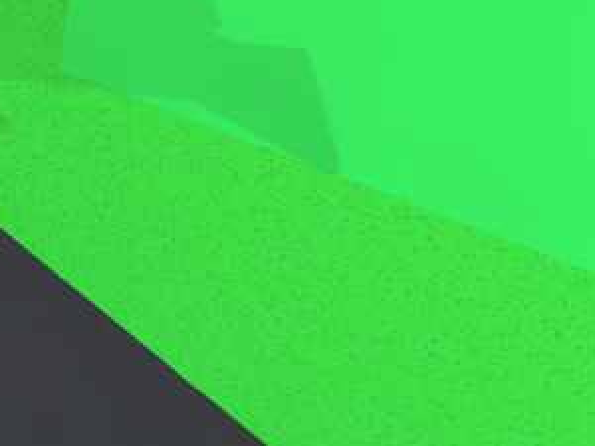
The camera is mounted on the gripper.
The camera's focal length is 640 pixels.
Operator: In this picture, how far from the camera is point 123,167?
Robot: 29.4 centimetres
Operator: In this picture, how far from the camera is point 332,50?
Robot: 24.4 centimetres
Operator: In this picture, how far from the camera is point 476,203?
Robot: 23.7 centimetres
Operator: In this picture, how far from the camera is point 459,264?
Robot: 24.7 centimetres
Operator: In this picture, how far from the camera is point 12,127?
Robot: 31.1 centimetres
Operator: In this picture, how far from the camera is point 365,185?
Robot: 25.3 centimetres
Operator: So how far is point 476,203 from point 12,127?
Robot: 21.4 centimetres
